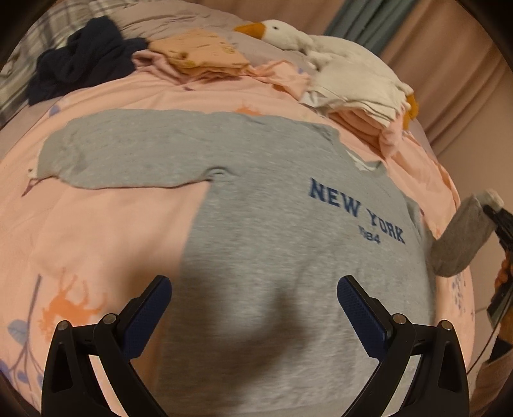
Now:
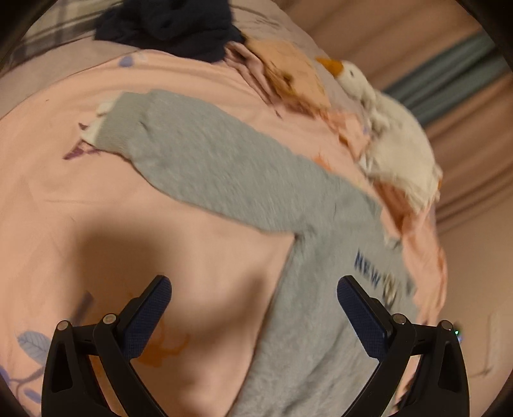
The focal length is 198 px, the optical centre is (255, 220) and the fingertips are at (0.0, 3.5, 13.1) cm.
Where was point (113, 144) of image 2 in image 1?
[45, 171]
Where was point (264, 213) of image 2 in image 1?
[166, 171]
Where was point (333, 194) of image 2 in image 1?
[262, 133]
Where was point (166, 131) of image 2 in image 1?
[77, 144]
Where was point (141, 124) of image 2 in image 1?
[61, 148]
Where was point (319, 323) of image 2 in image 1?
[251, 267]
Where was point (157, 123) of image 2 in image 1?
[69, 142]
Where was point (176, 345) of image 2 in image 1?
[97, 305]
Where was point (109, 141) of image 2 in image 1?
[43, 170]
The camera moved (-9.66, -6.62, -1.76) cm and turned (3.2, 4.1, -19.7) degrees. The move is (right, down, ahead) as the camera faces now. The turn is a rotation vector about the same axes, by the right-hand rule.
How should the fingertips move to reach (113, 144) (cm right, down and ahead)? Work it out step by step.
Same point in image 1: (45, 171)
Lens distortion: too large to triangulate
Depth ≈ 13.1 cm
Right of the camera ≈ -12.6 cm
Down from the camera ≈ -6.7 cm
Offset = (right, down, depth) - fingertips = (-12.6, -6.7, 13.1) - (0.0, 3.5, 13.1) = (-12.6, -10.2, 0.0) cm
Is that point where the fingertips would close? no
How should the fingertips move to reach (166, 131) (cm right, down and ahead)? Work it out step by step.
Same point in image 1: (77, 144)
Lens distortion: too large to triangulate
Depth ≈ 15.9 cm
Right of the camera ≈ -8.4 cm
Down from the camera ≈ -8.4 cm
Offset = (right, down, depth) - fingertips = (-8.4, -8.4, 15.9) - (0.0, 3.5, 13.1) = (-8.4, -11.9, 2.8) cm
Is that point where the fingertips would close? no
